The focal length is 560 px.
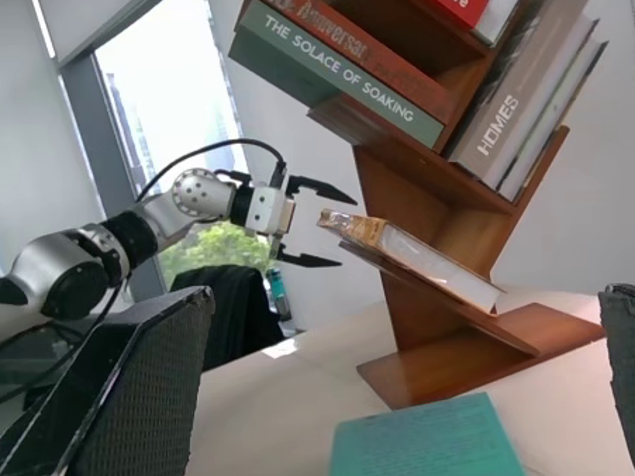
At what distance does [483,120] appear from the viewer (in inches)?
20.77

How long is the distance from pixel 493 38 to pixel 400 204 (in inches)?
8.93

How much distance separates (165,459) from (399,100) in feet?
1.60

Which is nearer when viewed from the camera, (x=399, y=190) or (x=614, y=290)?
(x=614, y=290)

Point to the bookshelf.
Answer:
(476,333)

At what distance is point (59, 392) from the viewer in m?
0.07

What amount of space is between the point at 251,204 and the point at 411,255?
0.21m

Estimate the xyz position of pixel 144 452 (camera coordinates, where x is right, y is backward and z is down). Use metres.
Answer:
(-0.022, -0.072, 0.028)

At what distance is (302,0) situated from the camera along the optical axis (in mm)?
491

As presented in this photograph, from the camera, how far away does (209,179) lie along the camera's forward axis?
62.1 centimetres

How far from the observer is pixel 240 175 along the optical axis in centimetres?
64.0

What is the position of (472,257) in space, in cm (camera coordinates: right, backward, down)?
(16.7, -58.8, 2.0)

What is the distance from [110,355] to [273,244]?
56.4cm

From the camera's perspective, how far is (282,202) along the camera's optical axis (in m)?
0.62

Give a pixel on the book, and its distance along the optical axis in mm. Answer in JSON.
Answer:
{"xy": [403, 254], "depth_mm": 481}

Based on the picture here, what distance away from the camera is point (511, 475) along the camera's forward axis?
1.226 feet

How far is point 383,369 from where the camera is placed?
66.2 cm

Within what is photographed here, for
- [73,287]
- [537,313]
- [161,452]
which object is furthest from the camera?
[537,313]

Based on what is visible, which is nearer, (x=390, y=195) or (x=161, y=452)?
(x=161, y=452)
